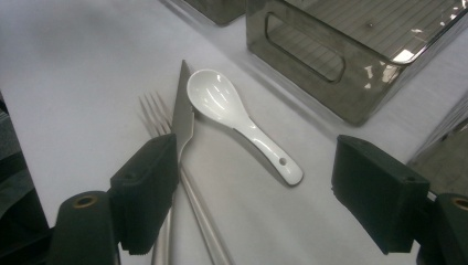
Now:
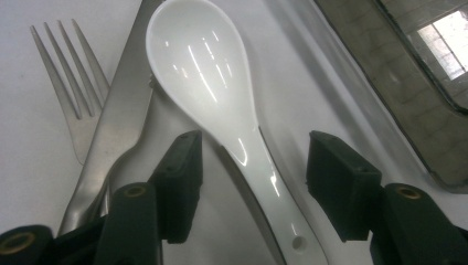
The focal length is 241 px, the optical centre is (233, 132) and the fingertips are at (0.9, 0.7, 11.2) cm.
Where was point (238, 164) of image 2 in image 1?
[243, 134]
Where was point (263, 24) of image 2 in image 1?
[240, 76]
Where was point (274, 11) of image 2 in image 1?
[244, 69]
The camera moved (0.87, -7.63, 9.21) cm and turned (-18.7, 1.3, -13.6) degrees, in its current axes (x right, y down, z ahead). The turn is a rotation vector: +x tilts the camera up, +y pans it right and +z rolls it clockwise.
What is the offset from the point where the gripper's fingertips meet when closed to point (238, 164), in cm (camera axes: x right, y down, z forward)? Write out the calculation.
Same point in image 1: (243, 134)
Lens distortion: small
Without the rotation = (243, 134) rotated by (18.7, -1.3, 13.6) degrees = (247, 55)
Shift in y = 55 - 164 = -109 px
Pixels from centre = 55 - 132 = -77 px
Depth = (focal length × move down - pixels from centre × move ahead) / shift = (241 × (-7.63) - (-77) × 9.21) / (-109) = (-1838.83 - (-709.17)) / (-109) = -1129.66 / (-109) = 10.4 cm
Right of the camera = (x - centre x) × depth / focal length = (238 - 233) × 10.4 / 241 = 0.2 cm
Down from the camera = (y - centre y) × depth / focal length = (164 - 132) × 10.4 / 241 = 1.4 cm
Offset = (right, down, depth) - fingertips = (0.2, 1.4, 10.4) - (0.9, 0.7, 11.2) = (-0.7, 0.7, -0.8) cm
Between the fingers? yes
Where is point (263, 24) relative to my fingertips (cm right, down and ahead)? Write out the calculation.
Same point in image 1: (240, 76)
Lens distortion: small
Without the rotation = (240, 76) rotated by (18.7, -1.3, 13.6) degrees = (260, -13)
Shift in y = -13 - 24 = -37 px
Pixels from centre = -13 - 132 = -145 px
Depth = (focal length × move down - pixels from centre × move ahead) / shift = (241 × (-7.63) - (-145) × 9.21) / (-37) = (-1838.83 - (-1335.45)) / (-37) = -503.38 / (-37) = 13.6 cm
Right of the camera = (x - centre x) × depth / focal length = (263 - 233) × 13.6 / 241 = 1.7 cm
Down from the camera = (y - centre y) × depth / focal length = (24 - 132) × 13.6 / 241 = -6.1 cm
Offset = (right, down, depth) - fingertips = (1.7, -6.1, 13.6) - (0.9, 0.7, 11.2) = (0.8, -6.8, 2.4) cm
Between the fingers? no
